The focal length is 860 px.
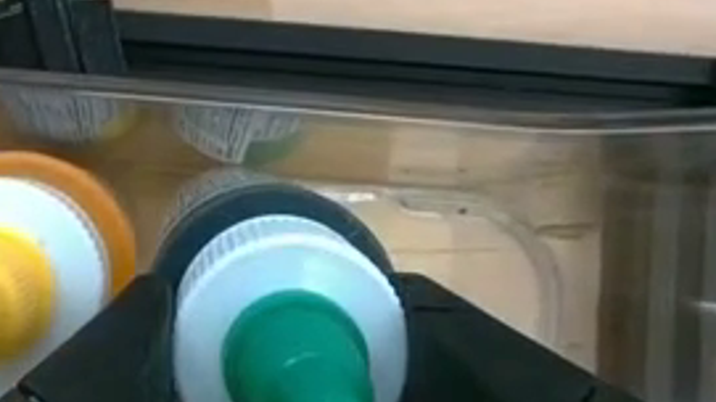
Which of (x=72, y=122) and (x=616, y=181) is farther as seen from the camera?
(x=616, y=181)

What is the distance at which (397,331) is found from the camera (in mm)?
96

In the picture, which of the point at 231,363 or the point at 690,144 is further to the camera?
the point at 690,144

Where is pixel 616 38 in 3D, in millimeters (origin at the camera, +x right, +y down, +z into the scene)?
(62, -40, 222)

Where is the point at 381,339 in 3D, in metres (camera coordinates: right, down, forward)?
(0.002, 0.015, 0.094)

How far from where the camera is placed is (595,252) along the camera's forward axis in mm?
222

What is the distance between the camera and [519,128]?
0.684 feet

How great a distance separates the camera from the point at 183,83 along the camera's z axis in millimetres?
176

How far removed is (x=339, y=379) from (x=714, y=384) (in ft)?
0.498

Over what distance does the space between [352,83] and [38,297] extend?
0.365 ft

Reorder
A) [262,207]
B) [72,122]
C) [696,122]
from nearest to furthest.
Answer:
[262,207] → [72,122] → [696,122]

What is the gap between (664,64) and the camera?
0.208 m

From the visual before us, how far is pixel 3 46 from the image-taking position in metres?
0.166

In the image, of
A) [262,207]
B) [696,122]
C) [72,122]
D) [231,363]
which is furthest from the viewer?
[696,122]

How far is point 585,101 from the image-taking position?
20.6 cm

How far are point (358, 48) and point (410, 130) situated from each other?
0.088 ft

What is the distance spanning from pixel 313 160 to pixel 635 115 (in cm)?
7.4

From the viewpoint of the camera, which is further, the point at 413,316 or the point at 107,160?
the point at 107,160

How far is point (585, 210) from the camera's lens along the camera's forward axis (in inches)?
8.70

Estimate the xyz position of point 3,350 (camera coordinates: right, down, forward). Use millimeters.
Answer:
(-39, 17, 90)

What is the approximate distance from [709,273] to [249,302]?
0.147 metres

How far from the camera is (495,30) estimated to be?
0.704 feet
